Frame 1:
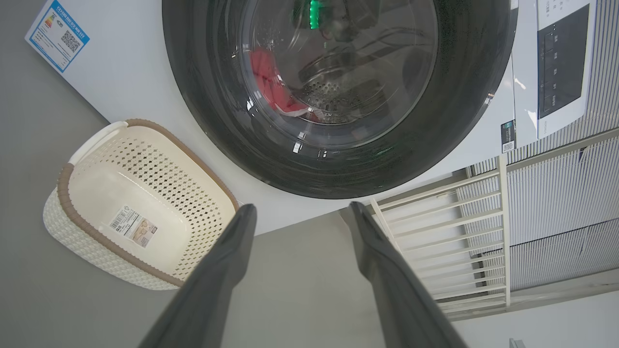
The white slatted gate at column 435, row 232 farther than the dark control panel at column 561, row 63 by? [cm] 147.6 cm
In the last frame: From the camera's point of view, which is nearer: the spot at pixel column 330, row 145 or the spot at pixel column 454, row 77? the spot at pixel column 454, row 77
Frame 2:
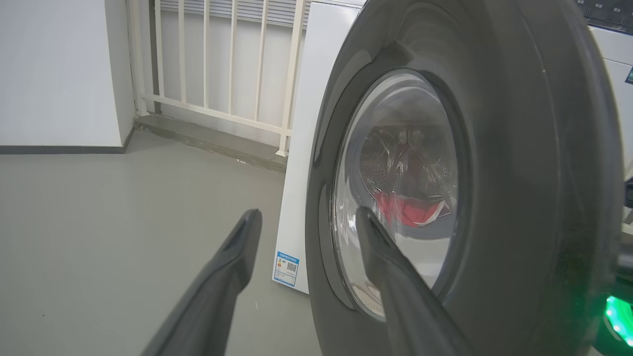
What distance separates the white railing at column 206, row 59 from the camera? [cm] 151.4 cm
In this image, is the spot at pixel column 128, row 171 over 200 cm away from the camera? no
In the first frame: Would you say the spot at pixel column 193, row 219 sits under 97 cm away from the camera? yes
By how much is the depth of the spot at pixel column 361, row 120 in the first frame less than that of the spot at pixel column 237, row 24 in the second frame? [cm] 92.0 cm
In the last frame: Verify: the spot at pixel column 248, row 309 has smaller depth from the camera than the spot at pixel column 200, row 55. yes
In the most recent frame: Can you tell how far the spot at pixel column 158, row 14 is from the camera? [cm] 145.7 cm
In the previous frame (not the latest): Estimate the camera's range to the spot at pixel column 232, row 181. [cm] 54.2 cm
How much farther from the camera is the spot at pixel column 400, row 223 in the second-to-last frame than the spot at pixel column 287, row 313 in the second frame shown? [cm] 116.5 cm
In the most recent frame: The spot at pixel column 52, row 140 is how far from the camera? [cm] 129.2 cm
